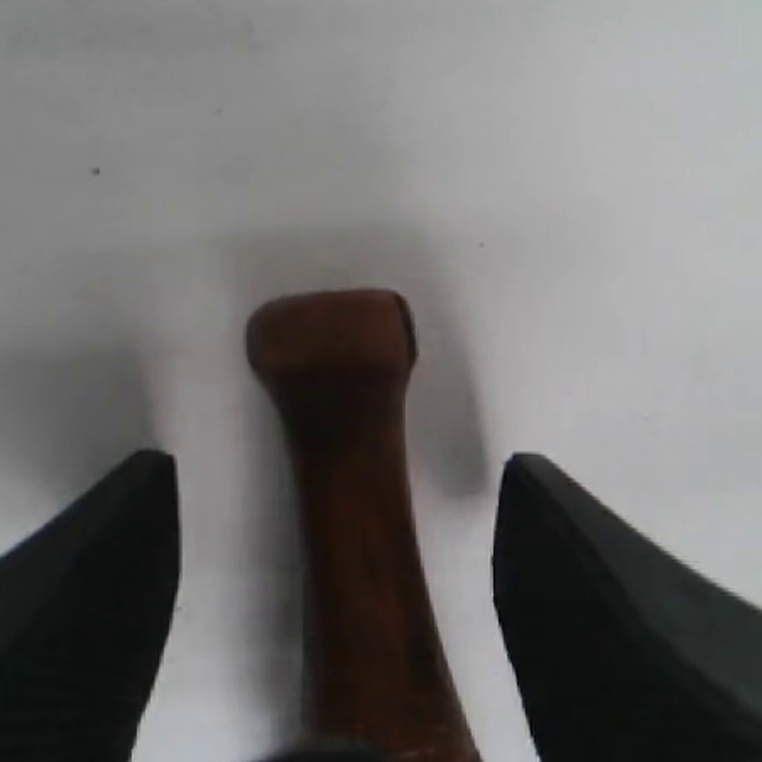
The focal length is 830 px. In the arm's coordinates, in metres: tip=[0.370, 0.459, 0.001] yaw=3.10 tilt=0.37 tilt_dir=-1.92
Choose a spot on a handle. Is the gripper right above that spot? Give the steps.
Handle: pixel (332, 355)
Going straight down, the gripper lands at: (339, 556)
Gap right in the image: about -0.001 m
Gap up in the image: about 0.029 m
Image right, in the arm's axes = (cos(yaw), sin(yaw)) = (cos(3.10), sin(3.10)) = (-0.999, 0.042)
Image up, in the arm's axes = (-sin(yaw), cos(yaw)) = (-0.042, -0.999)
Move = gap right * image right + gap up * image up = -0.001 * (-0.999, 0.042) + 0.029 * (-0.042, -0.999) = (0.000, -0.029) m
Goal = tip + move = (0.370, 0.459) + (0.000, -0.029) = (0.370, 0.430) m
Distance to move = sqrt(0.000^2 + (-0.029)^2) = 0.029 m
Lined up (within 0.02 m)? 0.029 >= 0.02, so no
